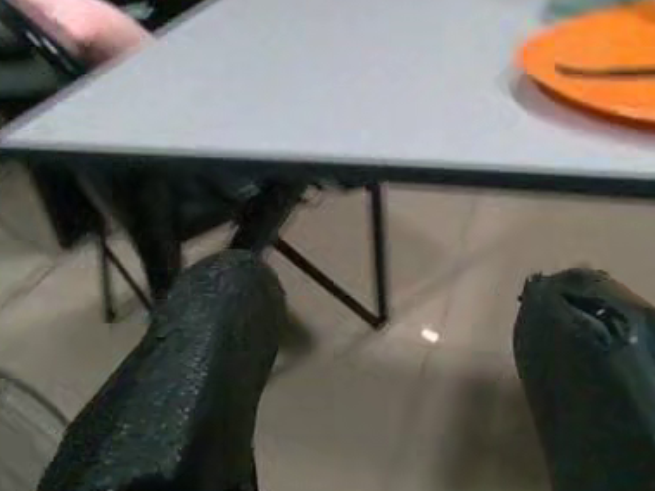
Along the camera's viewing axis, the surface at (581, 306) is 8.0 cm out.
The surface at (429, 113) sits 44.9 cm from the camera.
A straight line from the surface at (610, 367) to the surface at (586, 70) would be 40.3 cm long.
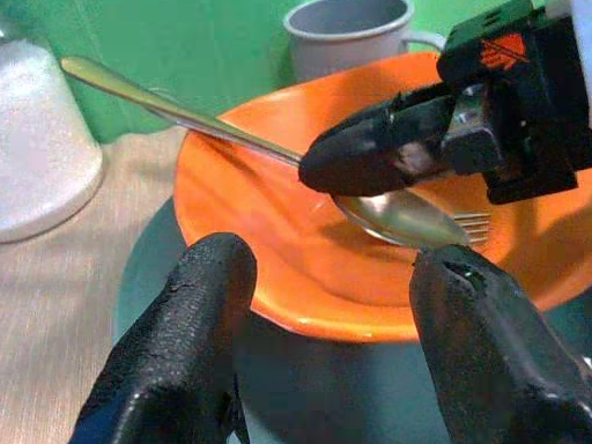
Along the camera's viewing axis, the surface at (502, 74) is 12.8 cm out.
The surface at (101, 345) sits 23.6 cm from the camera.
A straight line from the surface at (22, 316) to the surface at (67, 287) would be 2.7 cm long.
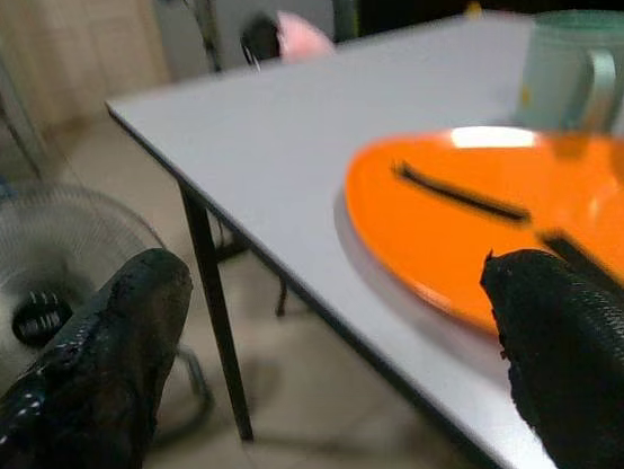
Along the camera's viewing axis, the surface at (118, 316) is 7.2 cm out.
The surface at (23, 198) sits 78.9 cm from the camera.
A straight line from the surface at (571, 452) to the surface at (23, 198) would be 90.4 cm long.
